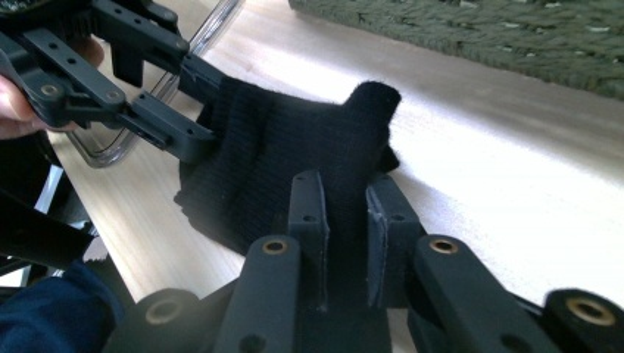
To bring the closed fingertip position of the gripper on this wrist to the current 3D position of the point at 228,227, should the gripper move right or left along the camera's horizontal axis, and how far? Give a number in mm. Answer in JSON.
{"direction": "left", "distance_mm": 49}

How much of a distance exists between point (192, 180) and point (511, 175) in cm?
14.5

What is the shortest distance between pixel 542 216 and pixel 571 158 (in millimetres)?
24

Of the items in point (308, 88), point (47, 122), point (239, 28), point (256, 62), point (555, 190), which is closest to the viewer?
point (555, 190)

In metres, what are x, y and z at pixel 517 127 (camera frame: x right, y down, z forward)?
(0.080, -0.019, 0.123)

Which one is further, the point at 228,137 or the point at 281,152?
the point at 228,137

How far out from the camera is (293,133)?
0.124 meters

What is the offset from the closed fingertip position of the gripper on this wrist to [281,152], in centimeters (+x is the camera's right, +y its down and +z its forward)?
(-2.1, -1.6, 1.8)

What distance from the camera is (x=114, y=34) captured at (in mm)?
175

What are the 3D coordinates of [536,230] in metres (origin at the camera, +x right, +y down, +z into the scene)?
(0.077, 0.019, 0.109)

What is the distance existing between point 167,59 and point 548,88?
188 millimetres

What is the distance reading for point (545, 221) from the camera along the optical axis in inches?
4.27

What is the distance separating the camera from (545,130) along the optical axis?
11.8cm

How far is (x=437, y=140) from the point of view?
135 mm

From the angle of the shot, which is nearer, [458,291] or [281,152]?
[458,291]

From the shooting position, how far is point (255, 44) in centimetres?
21.5

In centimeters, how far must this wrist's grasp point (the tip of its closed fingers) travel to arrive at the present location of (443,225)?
4.5

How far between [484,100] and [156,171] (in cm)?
19.5

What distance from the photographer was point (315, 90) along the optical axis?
176 mm

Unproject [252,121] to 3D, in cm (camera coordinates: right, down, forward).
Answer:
(-2.7, -2.4, 14.4)

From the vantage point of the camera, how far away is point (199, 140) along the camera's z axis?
0.494 ft

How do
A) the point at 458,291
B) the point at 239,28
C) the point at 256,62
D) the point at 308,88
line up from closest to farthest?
the point at 458,291 → the point at 308,88 → the point at 256,62 → the point at 239,28

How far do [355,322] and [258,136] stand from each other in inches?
3.54

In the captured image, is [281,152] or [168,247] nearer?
[281,152]

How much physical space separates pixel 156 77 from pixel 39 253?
0.373 meters

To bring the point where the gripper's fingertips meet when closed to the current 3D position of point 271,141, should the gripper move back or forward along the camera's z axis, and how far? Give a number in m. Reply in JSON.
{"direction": "forward", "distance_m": 0.025}

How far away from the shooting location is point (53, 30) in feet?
0.510
